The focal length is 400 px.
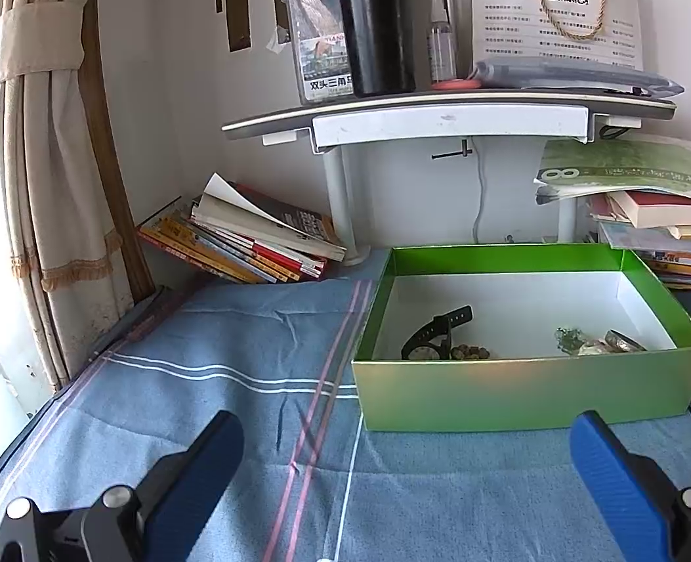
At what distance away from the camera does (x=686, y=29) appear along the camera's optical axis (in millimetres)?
389

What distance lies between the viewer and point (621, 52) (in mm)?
370

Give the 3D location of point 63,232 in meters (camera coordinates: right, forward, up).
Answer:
(-0.367, 0.424, 0.065)

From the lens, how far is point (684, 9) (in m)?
0.372

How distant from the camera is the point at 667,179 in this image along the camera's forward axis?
0.981 ft

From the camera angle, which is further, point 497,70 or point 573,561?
point 497,70

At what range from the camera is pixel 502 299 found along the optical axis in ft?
1.409

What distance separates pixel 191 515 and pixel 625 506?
0.325 ft

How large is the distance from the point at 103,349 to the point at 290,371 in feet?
0.982

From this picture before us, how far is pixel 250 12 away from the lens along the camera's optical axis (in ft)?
1.796

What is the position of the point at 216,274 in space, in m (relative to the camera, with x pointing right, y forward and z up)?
(-0.199, 0.598, 0.011)

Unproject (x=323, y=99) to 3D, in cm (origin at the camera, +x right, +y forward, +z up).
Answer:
(-3.2, 45.4, 21.9)

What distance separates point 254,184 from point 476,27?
437 millimetres

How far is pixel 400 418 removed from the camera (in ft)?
0.952

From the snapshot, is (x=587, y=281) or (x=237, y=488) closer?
(x=237, y=488)

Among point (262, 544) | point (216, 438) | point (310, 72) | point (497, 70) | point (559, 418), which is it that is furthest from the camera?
point (310, 72)

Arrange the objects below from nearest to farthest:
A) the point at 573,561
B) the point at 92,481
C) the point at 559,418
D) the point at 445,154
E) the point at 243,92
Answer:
the point at 573,561, the point at 559,418, the point at 92,481, the point at 445,154, the point at 243,92

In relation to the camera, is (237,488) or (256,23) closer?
(237,488)

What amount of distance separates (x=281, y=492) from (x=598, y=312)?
37.0 centimetres

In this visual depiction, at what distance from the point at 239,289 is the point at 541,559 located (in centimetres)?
50.1

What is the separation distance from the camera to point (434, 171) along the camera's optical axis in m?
0.614

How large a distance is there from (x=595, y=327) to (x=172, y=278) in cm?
61.2

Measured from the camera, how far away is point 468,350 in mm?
362
